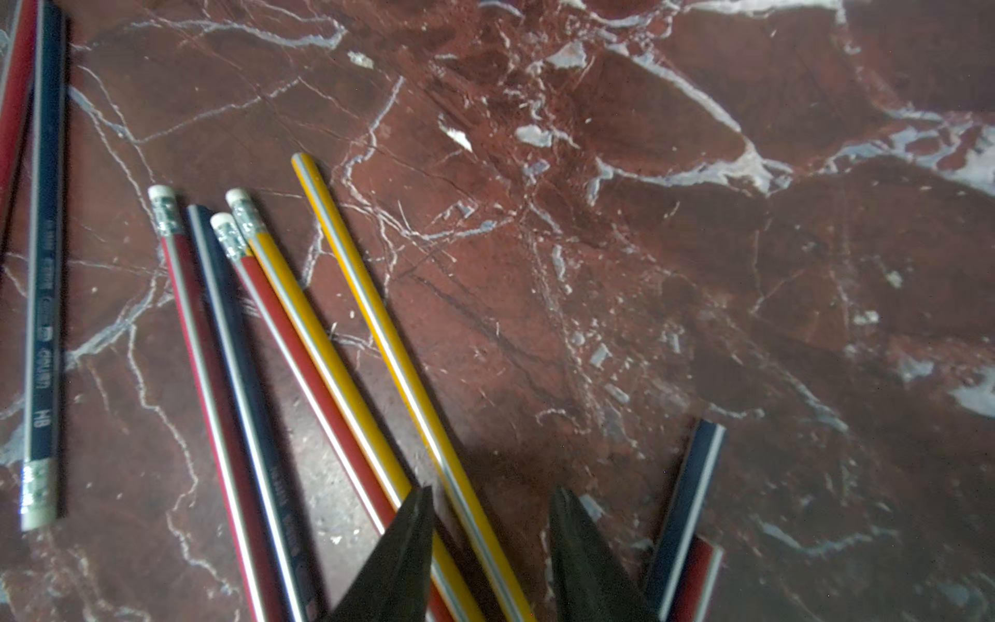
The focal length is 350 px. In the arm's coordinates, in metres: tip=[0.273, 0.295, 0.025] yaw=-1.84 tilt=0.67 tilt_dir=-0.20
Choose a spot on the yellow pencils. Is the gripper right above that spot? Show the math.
Yellow pencils: pixel (388, 344)
Going straight down, the gripper lands at: (493, 490)
Gap right in the picture ~ -0.035 m
Gap up in the picture ~ 0.042 m
Picture right, in the arm's axes = (cos(yaw), sin(yaw)) = (cos(-1.84), sin(-1.84)) = (-0.266, -0.964)
Picture up, in the arm's axes = (-sin(yaw), cos(yaw)) = (0.964, -0.266)
Move = gap right * picture right + gap up * picture up = -0.035 * (-0.266, -0.964) + 0.042 * (0.964, -0.266) = (0.050, 0.023) m
Target = tip + move = (0.273, 0.295) + (0.050, 0.023) = (0.323, 0.318) m
Distance to move = sqrt(0.050**2 + 0.023**2) = 0.055 m
Lined up (within 0.02 m)? 0.055 >= 0.02, so no
